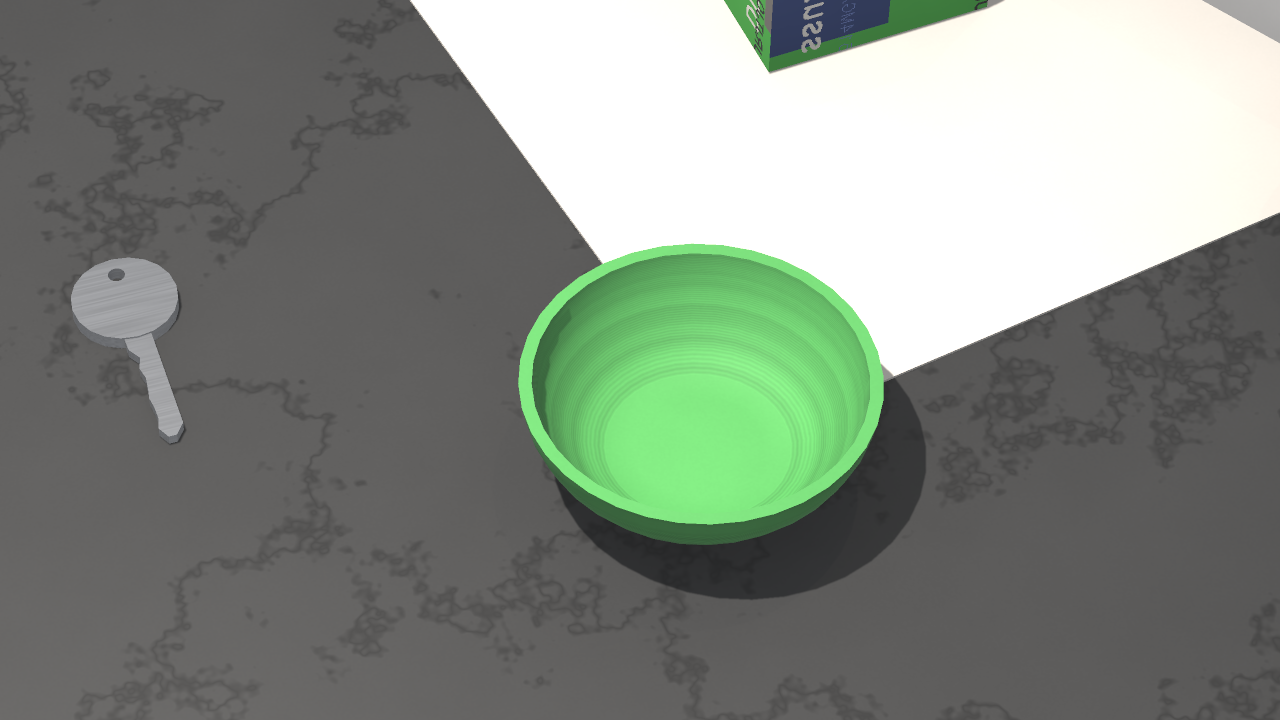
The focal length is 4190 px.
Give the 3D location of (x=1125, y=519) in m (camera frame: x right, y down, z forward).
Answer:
(0.110, 0.036, 0.954)

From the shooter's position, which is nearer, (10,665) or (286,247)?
(10,665)

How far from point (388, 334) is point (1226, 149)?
21.2 centimetres

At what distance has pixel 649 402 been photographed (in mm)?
967

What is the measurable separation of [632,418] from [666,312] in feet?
0.089

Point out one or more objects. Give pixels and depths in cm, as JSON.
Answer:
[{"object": "bowl", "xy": [700, 392], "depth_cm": 97.0}]

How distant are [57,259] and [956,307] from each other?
0.214 meters

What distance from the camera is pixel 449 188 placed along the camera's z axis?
3.332ft

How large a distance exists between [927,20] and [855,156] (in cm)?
4.9

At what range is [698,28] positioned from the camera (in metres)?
1.051

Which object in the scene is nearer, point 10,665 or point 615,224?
point 10,665

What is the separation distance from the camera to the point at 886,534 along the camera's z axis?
950 mm

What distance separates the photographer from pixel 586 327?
0.964 meters

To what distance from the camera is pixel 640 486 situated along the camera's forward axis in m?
0.951

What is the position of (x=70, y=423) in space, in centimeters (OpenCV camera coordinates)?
(-13.1, 1.5, 96.6)

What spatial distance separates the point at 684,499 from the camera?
3.114 ft

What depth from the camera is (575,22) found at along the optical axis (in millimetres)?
1052
